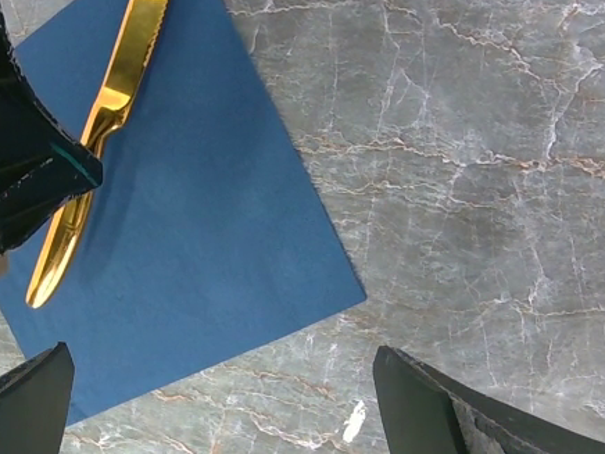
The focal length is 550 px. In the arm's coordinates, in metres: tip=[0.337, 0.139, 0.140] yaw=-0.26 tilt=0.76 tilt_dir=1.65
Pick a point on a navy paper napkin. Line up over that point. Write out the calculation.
Navy paper napkin: at (211, 256)
Spot straight below the gripper: (302, 290)
Offset right in the image ≈ -0.048 m
Offset up in the image ≈ 0.015 m
Image right, in the arm's axes = (cos(yaw), sin(yaw)) = (cos(-0.26), sin(-0.26)) = (0.966, -0.257)
Image up, in the arm's axes = (-sin(yaw), cos(yaw)) = (0.257, 0.966)
Move = offset right · image right + offset up · image up = -0.048 · (0.966, -0.257) + 0.015 · (0.257, 0.966) = (-0.043, 0.027) m
Target = tip + move = (0.337, 0.139) + (-0.043, 0.027) = (0.294, 0.166) m
Distance to move = √((-0.043)² + 0.027²) = 0.051 m
Already lined up (within 0.02 m)? 0.051 ≥ 0.02, so no
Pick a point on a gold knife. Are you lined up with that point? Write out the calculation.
Gold knife: at (146, 6)
Spot straight below the gripper: (302, 290)
Offset right in the image ≈ -0.076 m
Offset up in the image ≈ 0.136 m
Image right, in the arm's axes = (cos(yaw), sin(yaw)) = (cos(-0.26), sin(-0.26)) = (0.966, -0.257)
Image up, in the arm's axes = (-sin(yaw), cos(yaw)) = (0.257, 0.966)
Move = offset right · image right + offset up · image up = -0.076 · (0.966, -0.257) + 0.136 · (0.257, 0.966) = (-0.038, 0.151) m
Target = tip + move = (0.337, 0.139) + (-0.038, 0.151) = (0.299, 0.290) m
Distance to move = √((-0.038)² + 0.151²) = 0.156 m
Lined up (within 0.02 m)? 0.156 ≥ 0.02, so no
